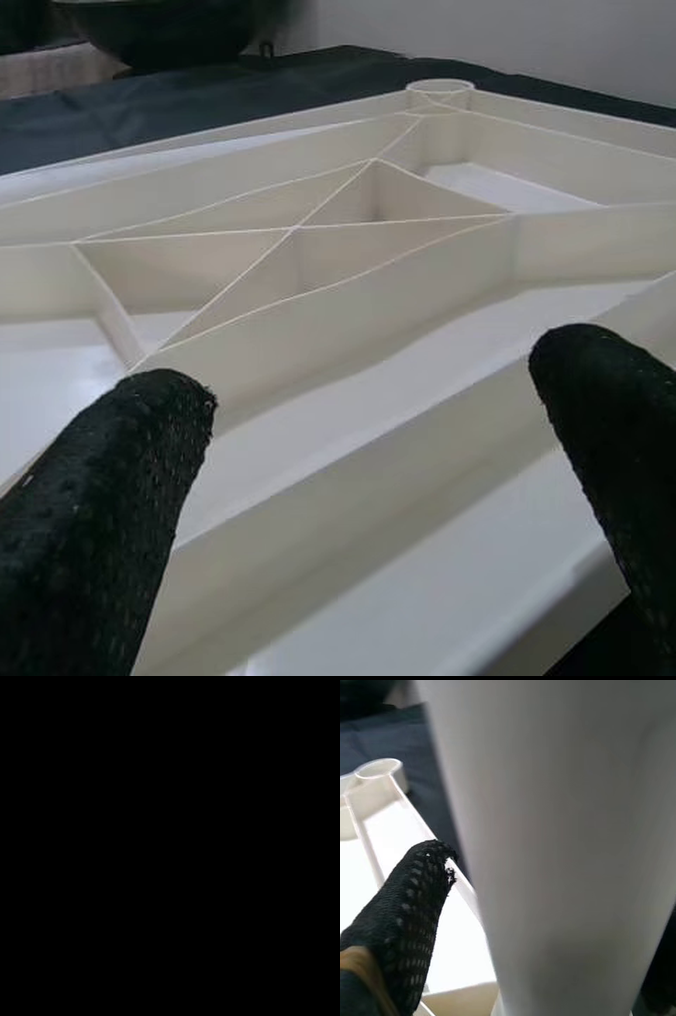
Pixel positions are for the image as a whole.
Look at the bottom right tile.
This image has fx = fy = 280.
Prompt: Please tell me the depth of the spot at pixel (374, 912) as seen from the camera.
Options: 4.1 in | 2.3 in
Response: 2.3 in

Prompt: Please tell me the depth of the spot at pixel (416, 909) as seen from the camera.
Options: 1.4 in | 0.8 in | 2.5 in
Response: 2.5 in

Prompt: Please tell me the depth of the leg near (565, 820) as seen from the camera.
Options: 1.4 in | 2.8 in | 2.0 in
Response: 2.0 in

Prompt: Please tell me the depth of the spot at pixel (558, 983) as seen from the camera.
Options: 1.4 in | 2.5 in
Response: 2.5 in

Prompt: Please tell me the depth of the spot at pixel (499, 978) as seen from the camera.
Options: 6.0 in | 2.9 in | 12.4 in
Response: 2.9 in

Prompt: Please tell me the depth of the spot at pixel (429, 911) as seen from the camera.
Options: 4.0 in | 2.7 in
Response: 2.7 in

